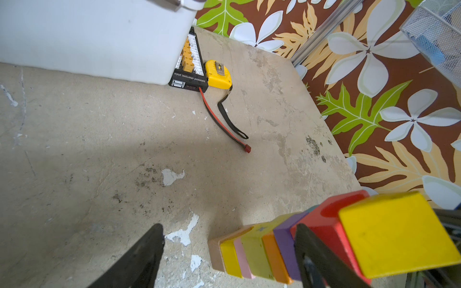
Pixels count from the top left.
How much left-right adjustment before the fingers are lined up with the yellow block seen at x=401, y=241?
right by 8.1 cm
